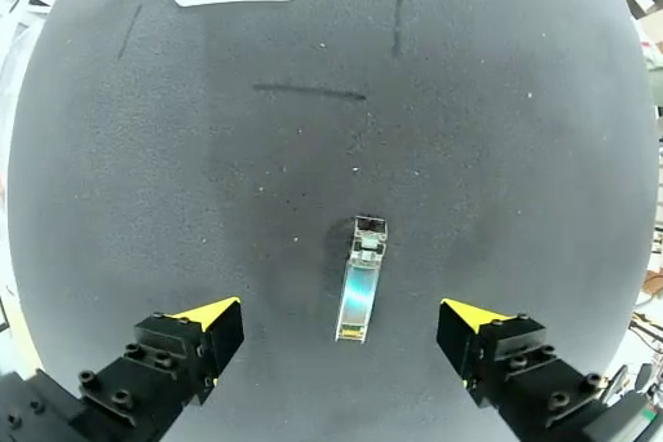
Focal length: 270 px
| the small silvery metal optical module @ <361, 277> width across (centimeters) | 1.5 |
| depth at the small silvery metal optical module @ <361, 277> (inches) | 4.5 |
